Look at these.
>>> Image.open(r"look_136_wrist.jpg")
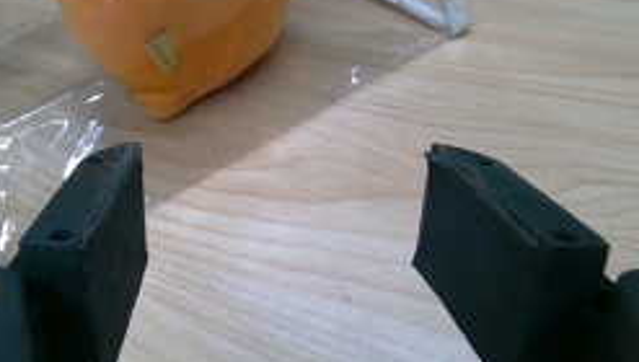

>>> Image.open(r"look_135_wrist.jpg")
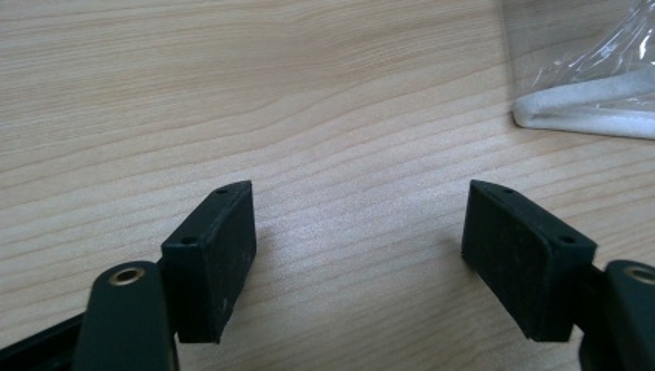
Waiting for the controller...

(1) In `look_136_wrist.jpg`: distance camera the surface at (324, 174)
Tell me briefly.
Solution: It's roughly 230 millimetres from the lens.
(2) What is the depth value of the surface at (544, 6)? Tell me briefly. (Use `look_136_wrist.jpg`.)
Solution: 294 millimetres, roughly.
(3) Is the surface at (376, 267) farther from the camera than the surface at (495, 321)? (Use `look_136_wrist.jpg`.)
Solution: Yes
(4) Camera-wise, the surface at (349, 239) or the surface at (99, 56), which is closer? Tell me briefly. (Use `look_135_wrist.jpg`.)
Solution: Looks like the surface at (349, 239).
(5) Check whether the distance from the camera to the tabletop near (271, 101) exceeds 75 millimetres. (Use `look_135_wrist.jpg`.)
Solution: Yes
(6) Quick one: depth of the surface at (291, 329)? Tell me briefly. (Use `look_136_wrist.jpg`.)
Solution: 184 millimetres from the camera.
